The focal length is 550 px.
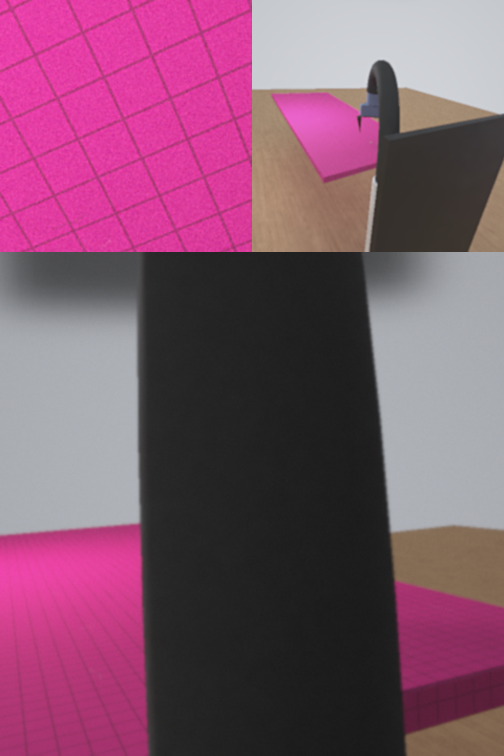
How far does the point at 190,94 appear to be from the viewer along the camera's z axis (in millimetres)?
177

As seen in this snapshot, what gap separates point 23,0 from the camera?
15.5 centimetres

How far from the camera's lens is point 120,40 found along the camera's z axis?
0.542 ft

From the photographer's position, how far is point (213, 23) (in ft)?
0.55
